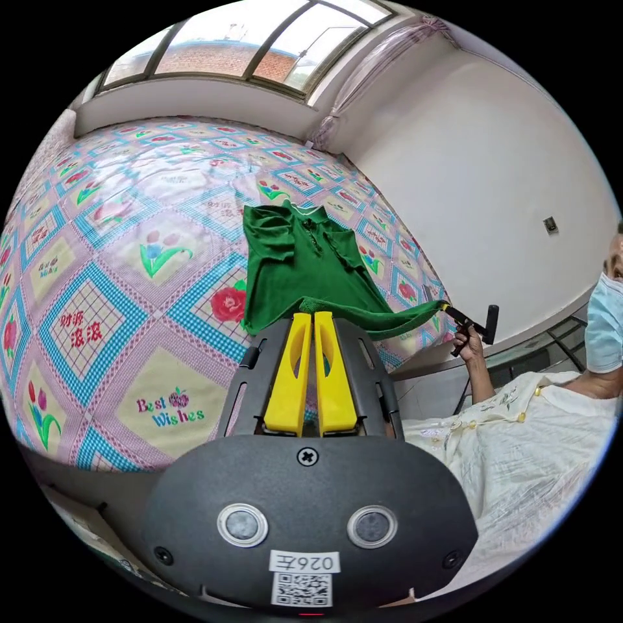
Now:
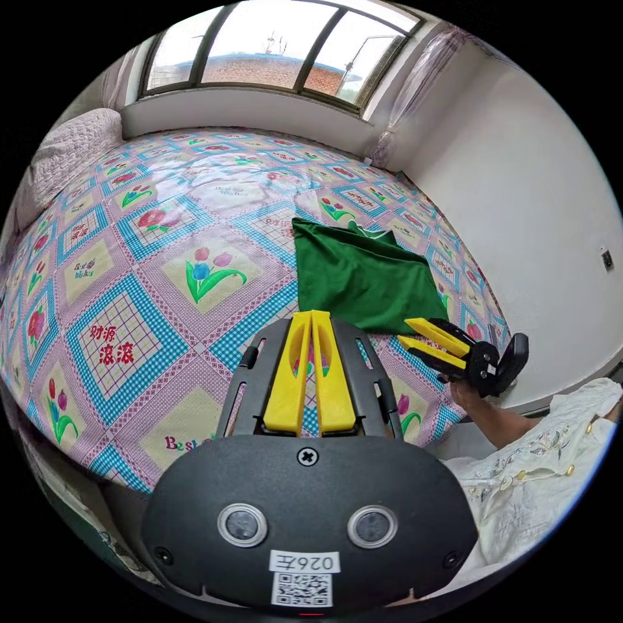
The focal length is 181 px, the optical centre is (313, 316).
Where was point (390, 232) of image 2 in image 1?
[322, 207]
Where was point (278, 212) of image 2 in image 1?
[218, 195]
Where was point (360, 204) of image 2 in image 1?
[296, 184]
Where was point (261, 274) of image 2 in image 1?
[205, 249]
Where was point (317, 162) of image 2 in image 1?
[257, 147]
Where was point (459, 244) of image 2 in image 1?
[395, 218]
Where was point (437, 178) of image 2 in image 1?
[376, 159]
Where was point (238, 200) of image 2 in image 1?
[182, 187]
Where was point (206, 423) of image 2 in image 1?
[169, 378]
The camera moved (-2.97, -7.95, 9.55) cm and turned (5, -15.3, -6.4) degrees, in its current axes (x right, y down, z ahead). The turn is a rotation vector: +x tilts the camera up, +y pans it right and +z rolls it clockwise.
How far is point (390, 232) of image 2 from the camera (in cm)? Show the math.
In image 1: (322, 207)
Lens distortion: too large to triangulate
Depth ~ 80.3 cm
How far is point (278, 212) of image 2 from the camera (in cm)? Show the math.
In image 1: (218, 195)
Lens distortion: too large to triangulate
Depth ~ 67.0 cm
